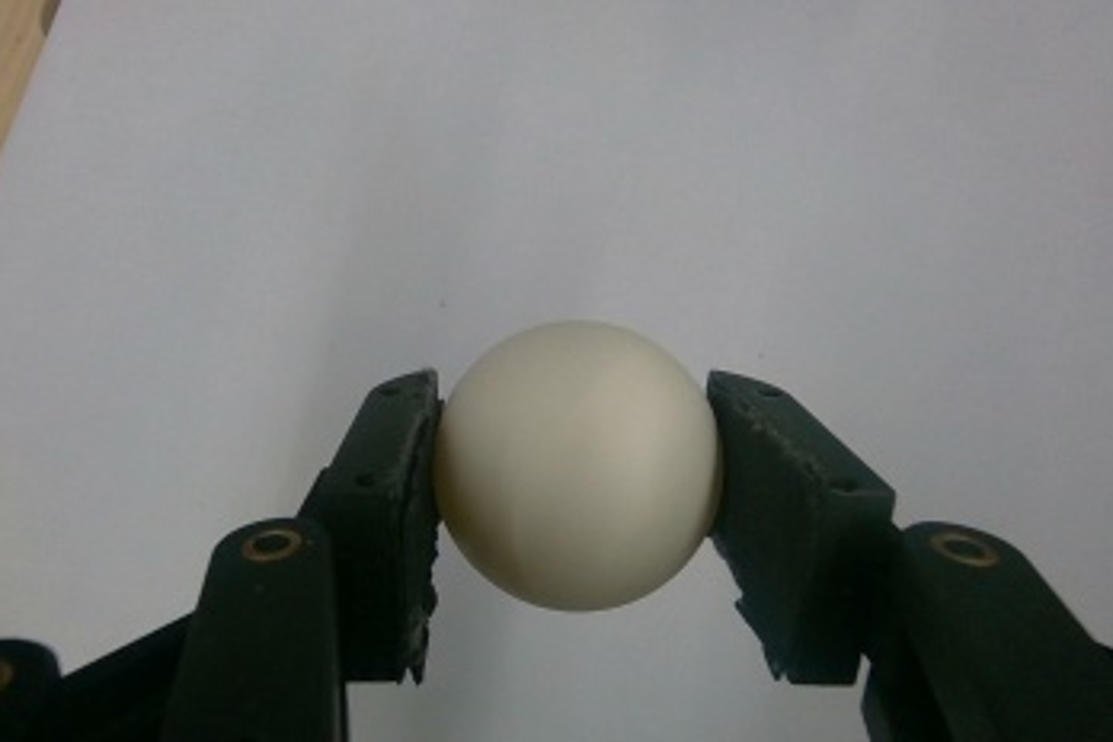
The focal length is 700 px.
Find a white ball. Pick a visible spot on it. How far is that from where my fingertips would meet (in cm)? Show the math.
Where the fingertips would meet: at (574, 424), depth ≈ 11.2 cm
White ball: at (574, 433), depth ≈ 7.2 cm
Ahead = object depth − fingertip depth = 7.2 − 11.2 = -4.0 cm
Right of the fingertips ≈ -0.4 cm
Down from the fingertips ≈ -0.1 cm
Total distance = √(ahead² + right² + down²) = √((-4.0)² + (-0.4)² + (-0.1)²) = 4.0 cm
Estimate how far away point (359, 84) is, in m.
0.316
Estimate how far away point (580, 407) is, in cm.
7.3
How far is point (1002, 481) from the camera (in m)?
0.235
